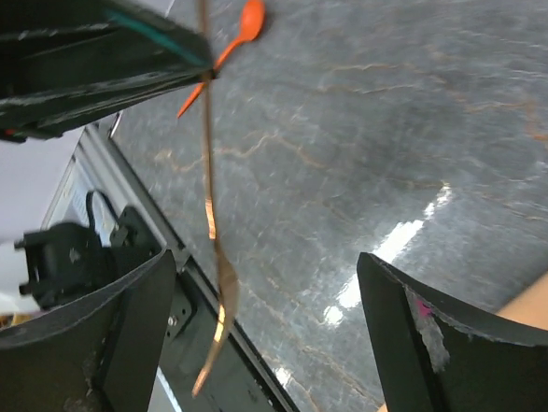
[request] Work out how far point (x=401, y=88) is from the camera's viewpoint.
[reply] 12.0in
[request] Quick check: how far is point (x=165, y=176) from point (x=539, y=73)?
[reply] 16.0in
[request] Estimate the distance between the camera and point (x=165, y=176).
[reply] 19.2in
[request] What's the camera's distance to point (x=72, y=2)?
[reply] 5.4in
[request] Determine the distance from point (x=37, y=51) to point (x=401, y=88).
[reply] 10.3in
